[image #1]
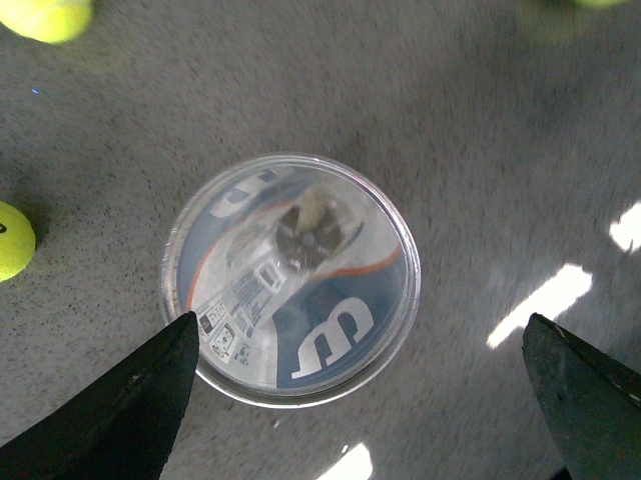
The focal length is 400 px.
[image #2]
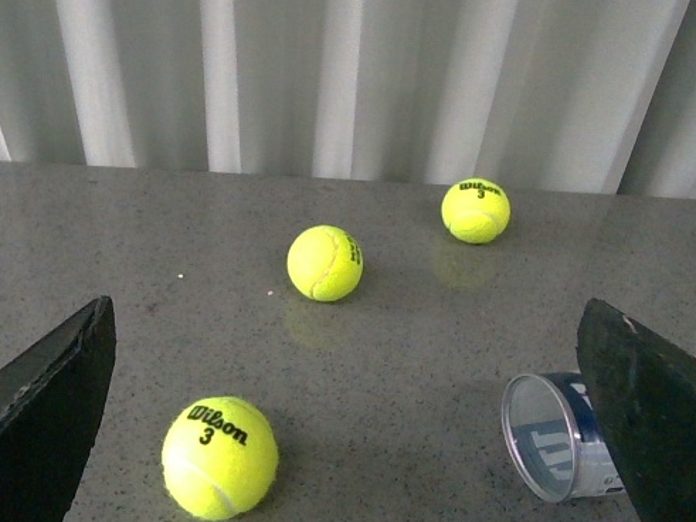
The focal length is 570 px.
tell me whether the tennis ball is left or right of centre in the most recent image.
Left
